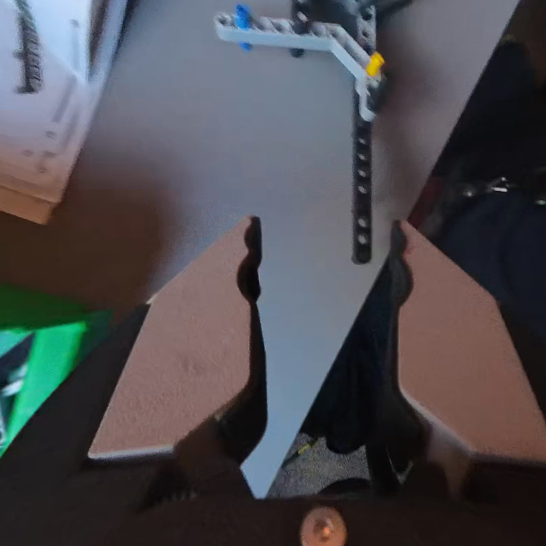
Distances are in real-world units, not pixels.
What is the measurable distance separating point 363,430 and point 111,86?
36.3cm

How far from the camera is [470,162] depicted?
0.303m

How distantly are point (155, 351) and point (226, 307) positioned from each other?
18 mm

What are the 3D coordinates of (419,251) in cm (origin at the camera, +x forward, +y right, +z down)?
(10.6, 4.3, -0.6)

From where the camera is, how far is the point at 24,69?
193 mm

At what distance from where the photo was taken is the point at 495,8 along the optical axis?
0.197 m

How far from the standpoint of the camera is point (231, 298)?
9.7 centimetres

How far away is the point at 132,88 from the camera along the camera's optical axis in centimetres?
19.6

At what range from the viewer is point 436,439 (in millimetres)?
64

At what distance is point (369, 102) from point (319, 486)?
1.021m

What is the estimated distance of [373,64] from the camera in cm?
15.9

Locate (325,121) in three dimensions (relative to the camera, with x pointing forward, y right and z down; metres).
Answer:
(0.200, 0.030, -0.079)

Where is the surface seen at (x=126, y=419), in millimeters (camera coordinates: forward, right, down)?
(73, -24, 25)

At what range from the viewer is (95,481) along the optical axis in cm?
6.5

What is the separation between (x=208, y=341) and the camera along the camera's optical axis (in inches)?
3.39
